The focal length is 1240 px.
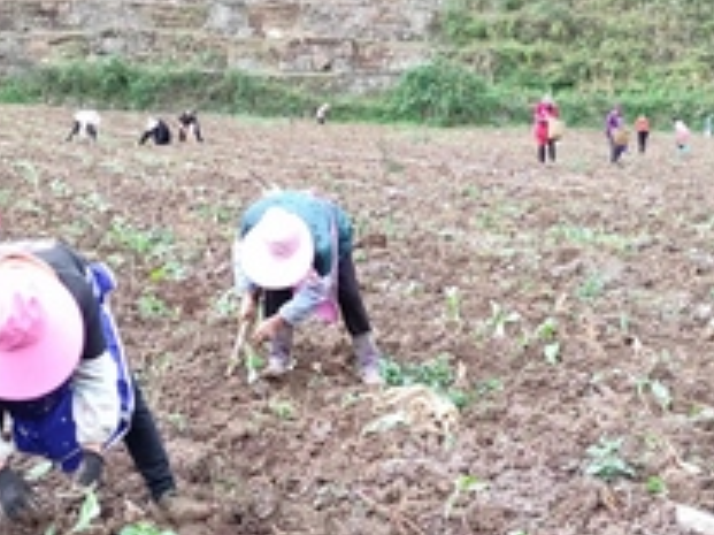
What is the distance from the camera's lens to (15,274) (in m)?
3.72

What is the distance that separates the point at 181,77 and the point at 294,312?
26.3 metres

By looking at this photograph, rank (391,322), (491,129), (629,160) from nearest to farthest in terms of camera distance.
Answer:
(391,322), (629,160), (491,129)

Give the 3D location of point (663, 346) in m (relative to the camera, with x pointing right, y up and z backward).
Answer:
(1.69, -0.44, -6.76)

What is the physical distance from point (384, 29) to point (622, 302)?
2650cm

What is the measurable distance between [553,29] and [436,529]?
30493 mm

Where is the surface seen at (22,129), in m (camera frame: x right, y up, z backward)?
(-5.51, 2.28, -20.91)

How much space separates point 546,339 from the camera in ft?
22.2

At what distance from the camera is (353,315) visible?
584 cm

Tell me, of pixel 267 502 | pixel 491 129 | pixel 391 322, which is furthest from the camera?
pixel 491 129

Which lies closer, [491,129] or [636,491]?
[636,491]

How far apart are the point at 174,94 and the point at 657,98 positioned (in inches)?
468

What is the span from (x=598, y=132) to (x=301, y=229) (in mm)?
24019

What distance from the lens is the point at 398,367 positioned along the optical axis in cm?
616

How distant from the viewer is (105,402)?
13.2 ft

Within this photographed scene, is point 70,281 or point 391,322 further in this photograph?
point 391,322

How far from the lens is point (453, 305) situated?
722 cm

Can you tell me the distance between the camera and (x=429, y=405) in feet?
17.6

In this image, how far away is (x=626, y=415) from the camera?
548 cm

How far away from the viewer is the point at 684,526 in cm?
433

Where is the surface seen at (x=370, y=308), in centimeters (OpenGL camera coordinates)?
(9, -25, -743)

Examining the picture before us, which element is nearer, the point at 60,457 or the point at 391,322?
the point at 60,457

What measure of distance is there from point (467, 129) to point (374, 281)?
20951 millimetres
